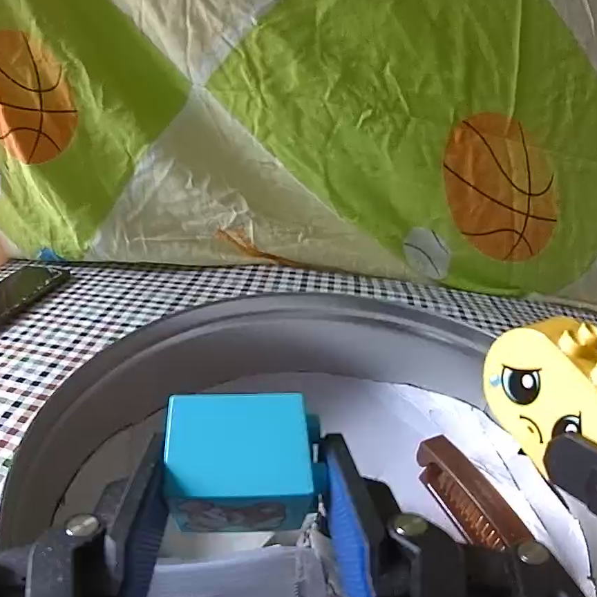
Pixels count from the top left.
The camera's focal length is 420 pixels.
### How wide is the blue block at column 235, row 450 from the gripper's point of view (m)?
0.039 m

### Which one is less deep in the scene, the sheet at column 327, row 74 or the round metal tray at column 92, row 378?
The round metal tray

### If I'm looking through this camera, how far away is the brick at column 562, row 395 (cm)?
10.5 cm

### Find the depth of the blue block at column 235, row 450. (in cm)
10.6 cm

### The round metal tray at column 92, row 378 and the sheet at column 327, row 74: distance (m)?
0.331 m

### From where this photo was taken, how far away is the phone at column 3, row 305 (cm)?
36.3 cm

